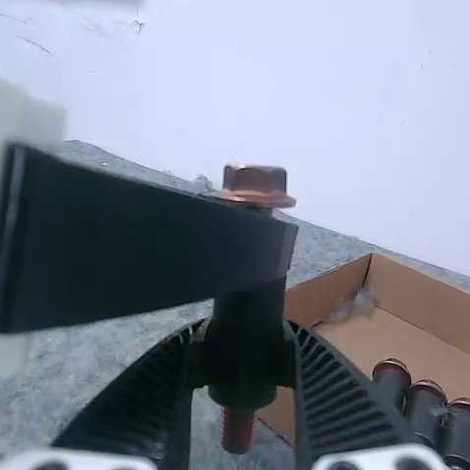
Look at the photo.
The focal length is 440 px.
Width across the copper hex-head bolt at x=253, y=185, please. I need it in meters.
Approx. 0.010 meters.
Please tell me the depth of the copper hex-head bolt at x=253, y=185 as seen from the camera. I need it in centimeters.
Approx. 10.8 centimeters.
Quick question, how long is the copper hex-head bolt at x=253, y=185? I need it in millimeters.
Approx. 16 millimeters.
